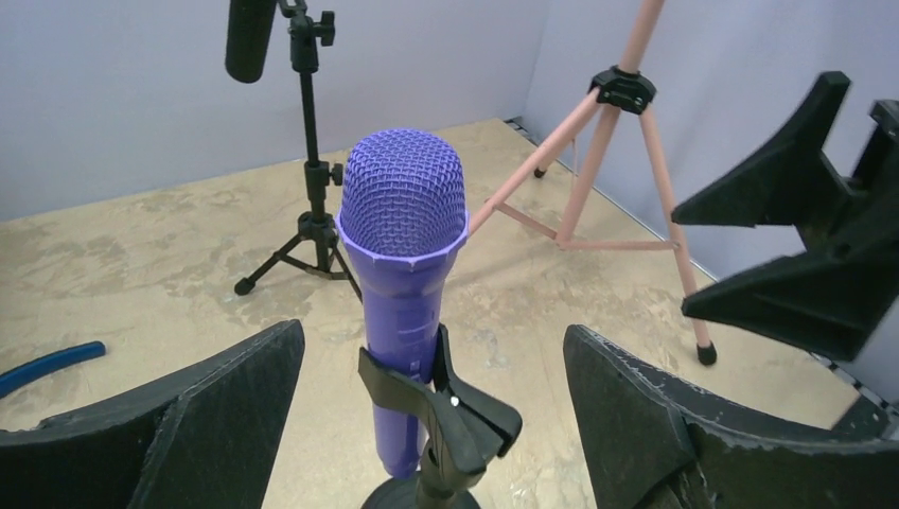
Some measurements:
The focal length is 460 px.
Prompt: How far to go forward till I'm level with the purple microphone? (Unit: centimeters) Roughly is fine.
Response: 3

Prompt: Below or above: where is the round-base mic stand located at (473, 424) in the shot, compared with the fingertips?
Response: Below

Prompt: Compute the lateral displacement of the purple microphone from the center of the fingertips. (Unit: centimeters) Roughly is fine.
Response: left by 1

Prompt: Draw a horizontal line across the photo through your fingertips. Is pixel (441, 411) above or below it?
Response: Below

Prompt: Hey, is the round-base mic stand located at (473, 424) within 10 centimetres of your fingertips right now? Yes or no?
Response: Yes

